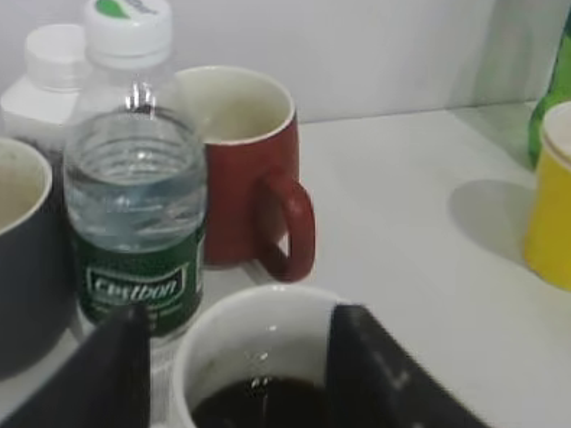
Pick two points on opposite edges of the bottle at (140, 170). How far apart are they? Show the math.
Physical span ~ 5.6 cm
Endpoints: (64, 170), (205, 170)
Span in pixels = 205 - 64 = 141 px
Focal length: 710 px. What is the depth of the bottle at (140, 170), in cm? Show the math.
Depth = focal length * physical span / span in pixels = 710 * 5.6 / 141 = 28.2 cm
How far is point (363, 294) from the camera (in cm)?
37.6
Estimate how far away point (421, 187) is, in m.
0.45
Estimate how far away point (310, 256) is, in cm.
35.0
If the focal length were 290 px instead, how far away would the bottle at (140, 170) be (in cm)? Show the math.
Depth = focal length * physical span / span in pixels = 290 * 5.6 / 141 = 11.5 cm
